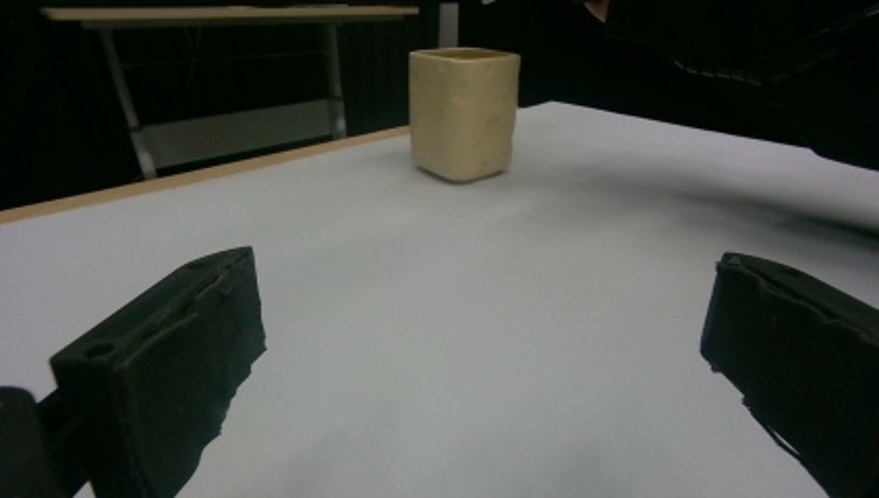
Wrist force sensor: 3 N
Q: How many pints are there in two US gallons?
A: There are 16 US pints in two US gallons.
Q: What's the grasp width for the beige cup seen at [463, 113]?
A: 100 mm.
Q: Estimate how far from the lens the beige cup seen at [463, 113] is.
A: 396 mm.
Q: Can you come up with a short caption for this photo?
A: Open gripper facing a lone container
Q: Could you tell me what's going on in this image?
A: Two dark gripper fingers are spread open over a white tabletop, with a beige squarish container further back and another table in the dim background.
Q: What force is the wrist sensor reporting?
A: The wrist sensor is reporting 3 N.
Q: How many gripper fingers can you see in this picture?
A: Two
